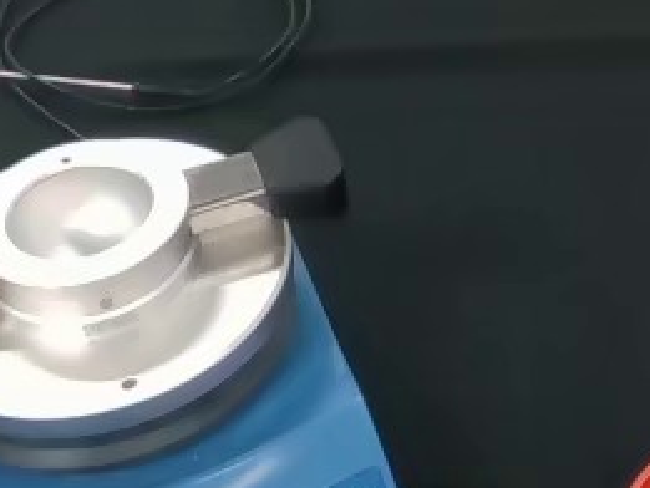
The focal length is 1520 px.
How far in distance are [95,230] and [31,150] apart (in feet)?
0.685

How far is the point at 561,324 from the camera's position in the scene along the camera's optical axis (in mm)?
650

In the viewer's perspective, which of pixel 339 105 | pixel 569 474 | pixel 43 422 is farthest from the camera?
pixel 339 105

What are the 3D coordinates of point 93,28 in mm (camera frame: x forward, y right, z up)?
(827, -123, 116)

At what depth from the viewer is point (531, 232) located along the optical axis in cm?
69.0

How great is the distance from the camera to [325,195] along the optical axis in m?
0.558

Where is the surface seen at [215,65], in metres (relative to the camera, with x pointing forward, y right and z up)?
(0.796, -0.057, 0.093)

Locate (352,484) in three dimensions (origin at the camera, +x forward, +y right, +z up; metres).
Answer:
(0.535, 0.010, -0.082)

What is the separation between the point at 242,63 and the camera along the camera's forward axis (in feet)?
2.610

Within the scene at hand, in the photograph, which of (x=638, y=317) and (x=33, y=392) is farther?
(x=638, y=317)

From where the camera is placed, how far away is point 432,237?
69.3cm

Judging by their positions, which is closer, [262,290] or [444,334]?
[262,290]

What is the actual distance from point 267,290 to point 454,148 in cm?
20.3

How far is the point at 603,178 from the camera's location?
71.1cm

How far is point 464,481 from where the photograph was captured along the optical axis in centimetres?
59.9

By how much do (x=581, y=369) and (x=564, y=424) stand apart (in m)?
0.029

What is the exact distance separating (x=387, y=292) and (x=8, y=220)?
184 millimetres

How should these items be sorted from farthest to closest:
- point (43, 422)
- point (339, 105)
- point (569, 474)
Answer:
point (339, 105), point (569, 474), point (43, 422)

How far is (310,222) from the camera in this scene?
2.317ft

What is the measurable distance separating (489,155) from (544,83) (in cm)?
6.2

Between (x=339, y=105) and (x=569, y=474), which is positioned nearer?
(x=569, y=474)

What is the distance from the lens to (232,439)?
54.7cm

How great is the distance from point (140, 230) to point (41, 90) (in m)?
0.273
